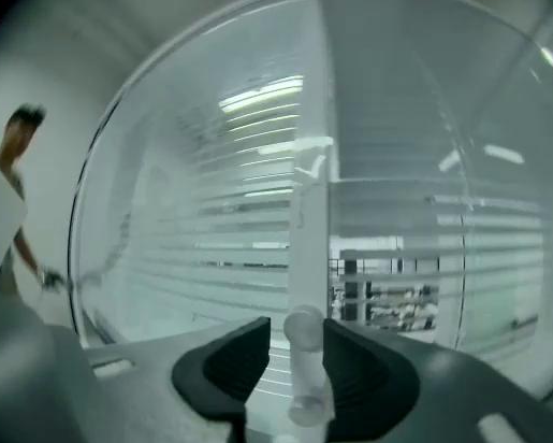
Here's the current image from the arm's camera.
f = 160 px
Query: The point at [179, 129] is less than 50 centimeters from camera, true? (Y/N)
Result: Y.
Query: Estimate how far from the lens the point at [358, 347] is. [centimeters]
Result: About 6 centimeters.
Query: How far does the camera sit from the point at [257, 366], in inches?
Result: About 3 inches.
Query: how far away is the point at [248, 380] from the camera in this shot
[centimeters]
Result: About 6 centimeters.
